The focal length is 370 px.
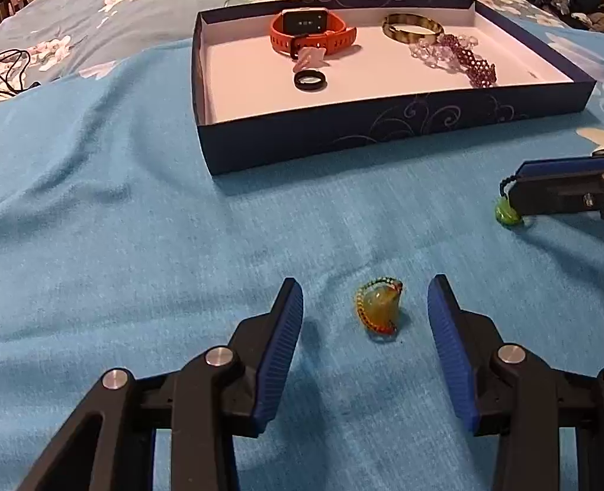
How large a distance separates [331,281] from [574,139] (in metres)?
0.211

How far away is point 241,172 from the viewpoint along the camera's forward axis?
0.190 m

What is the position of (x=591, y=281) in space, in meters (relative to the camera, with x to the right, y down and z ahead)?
(0.141, 0.024, 0.139)

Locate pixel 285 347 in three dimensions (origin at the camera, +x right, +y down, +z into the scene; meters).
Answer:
(-0.005, 0.030, 0.104)

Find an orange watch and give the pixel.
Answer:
(311, 29)

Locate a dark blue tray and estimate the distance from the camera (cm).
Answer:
(390, 126), 19.2 cm

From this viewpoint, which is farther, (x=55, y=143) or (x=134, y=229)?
(x=55, y=143)

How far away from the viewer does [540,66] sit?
0.831 feet

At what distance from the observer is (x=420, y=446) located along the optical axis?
109 mm

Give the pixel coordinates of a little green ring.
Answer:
[507, 215]

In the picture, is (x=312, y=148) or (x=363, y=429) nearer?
(x=363, y=429)

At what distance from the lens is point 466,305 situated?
0.459 ft

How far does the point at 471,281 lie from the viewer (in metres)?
0.147

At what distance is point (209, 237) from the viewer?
0.166m

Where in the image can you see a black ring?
(310,82)

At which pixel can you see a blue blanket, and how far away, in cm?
[94, 238], 16.6 cm

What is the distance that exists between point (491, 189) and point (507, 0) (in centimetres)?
90.0

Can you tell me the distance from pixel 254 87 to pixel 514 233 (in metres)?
0.193

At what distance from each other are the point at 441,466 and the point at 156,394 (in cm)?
9.4

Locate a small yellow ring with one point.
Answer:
[379, 305]

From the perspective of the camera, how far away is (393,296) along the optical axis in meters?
0.130

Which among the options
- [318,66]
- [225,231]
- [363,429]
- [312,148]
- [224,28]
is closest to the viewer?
[363,429]

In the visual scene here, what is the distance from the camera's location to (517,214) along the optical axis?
0.158 metres
